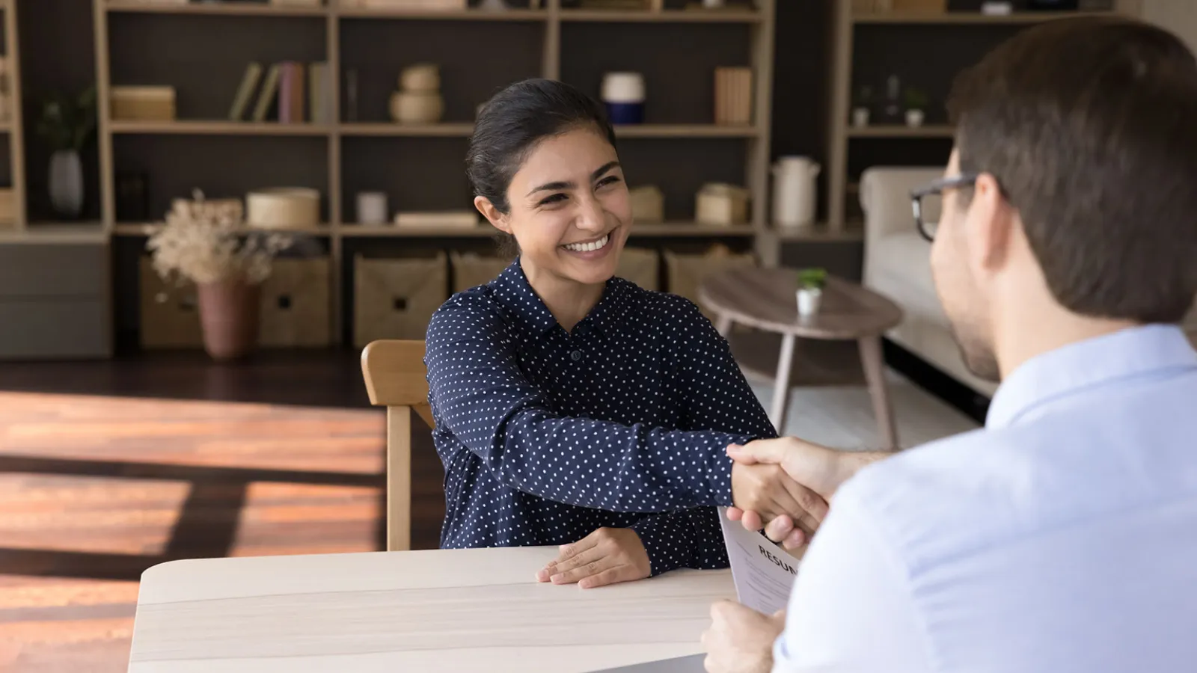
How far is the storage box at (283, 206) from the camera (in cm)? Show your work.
Edge pixels: (246, 208), (320, 208)
Real size ≈ 28.7 cm
Size in the image = 320 − 246 = 74 px
Focal length ≈ 1330 px
Depth = focal length × real size / size in the image = 1330 × 28.7 / 74 = 515.8 cm
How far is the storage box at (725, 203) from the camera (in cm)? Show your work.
Edge pixels: (695, 203), (749, 203)
Real size ≈ 22.4 cm
Size in the image = 749 − 695 = 54 px
Depth = focal length × real size / size in the image = 1330 × 22.4 / 54 = 551.7 cm
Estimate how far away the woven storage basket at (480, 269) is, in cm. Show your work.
Edge pixels: (451, 264), (510, 264)
Real size ≈ 23.3 cm
Size in the image = 510 − 451 = 59 px
Depth = focal length × real size / size in the image = 1330 × 23.3 / 59 = 525.2 cm
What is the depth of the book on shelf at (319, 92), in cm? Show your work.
Edge pixels: (318, 61), (320, 123)
Real size ≈ 24.4 cm
Size in the image = √((320 − 318)² + (123 − 61)²) = 62 px
Depth = focal length × real size / size in the image = 1330 × 24.4 / 62 = 523.4 cm
